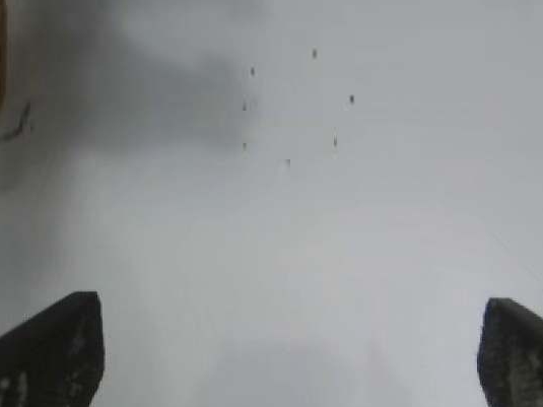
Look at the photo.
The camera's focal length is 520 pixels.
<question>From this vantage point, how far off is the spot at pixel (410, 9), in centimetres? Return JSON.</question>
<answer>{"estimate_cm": 36.9}</answer>
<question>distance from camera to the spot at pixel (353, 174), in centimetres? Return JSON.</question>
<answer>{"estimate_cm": 37.7}</answer>
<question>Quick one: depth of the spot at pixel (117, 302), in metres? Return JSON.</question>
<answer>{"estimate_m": 0.399}</answer>
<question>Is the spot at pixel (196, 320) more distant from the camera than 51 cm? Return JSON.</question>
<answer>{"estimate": false}</answer>
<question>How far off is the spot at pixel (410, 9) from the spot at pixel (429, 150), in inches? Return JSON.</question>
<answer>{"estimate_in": 4.0}</answer>
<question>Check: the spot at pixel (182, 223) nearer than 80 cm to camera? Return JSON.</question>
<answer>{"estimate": true}</answer>
